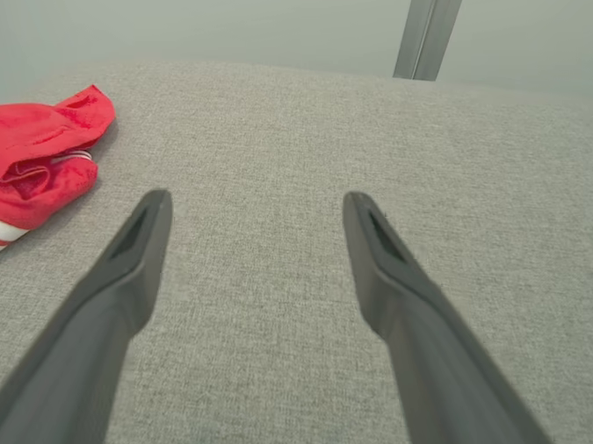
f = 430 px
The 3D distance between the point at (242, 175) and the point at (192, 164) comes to 4 cm.
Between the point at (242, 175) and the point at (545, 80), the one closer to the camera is the point at (242, 175).
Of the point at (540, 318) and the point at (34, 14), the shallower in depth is the point at (540, 318).
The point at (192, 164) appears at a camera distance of 27 cm.
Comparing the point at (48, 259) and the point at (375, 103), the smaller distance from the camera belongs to the point at (48, 259).
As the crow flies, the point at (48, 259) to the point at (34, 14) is 70 cm.
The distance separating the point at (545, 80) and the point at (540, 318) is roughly 64 cm.
